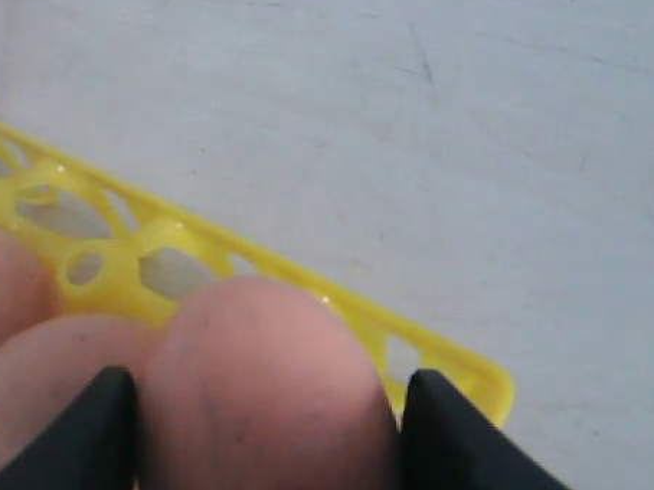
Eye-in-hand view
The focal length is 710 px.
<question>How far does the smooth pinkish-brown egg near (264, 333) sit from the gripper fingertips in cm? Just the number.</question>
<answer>1.9</answer>
